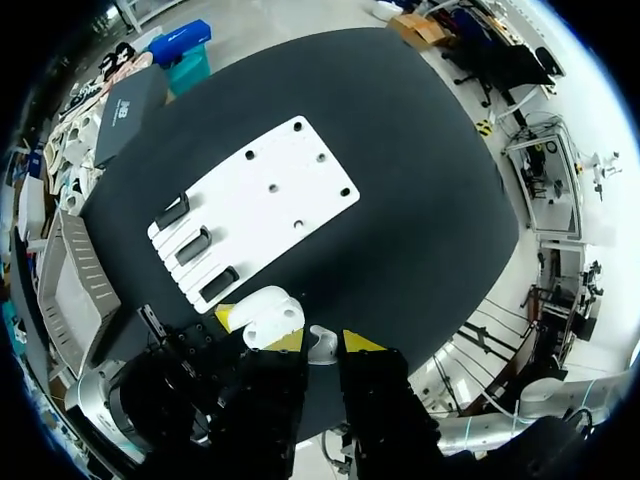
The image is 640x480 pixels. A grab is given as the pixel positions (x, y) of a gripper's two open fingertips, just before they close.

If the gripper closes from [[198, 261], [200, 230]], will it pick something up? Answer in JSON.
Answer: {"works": false, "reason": "finger_hits_object"}

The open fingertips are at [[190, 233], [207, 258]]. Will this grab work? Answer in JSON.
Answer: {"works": true}

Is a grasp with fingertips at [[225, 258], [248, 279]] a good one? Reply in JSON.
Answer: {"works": true}

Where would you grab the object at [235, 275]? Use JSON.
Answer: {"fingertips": [[211, 268], [243, 285]]}

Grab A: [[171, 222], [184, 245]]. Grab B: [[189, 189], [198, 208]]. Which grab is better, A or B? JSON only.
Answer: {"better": "B", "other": "finger_hits_object"}

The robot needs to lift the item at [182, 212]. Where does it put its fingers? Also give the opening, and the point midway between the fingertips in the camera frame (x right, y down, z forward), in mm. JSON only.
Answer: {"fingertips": [[172, 200], [184, 224]], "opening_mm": 42, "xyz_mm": [-207, -55, 243]}

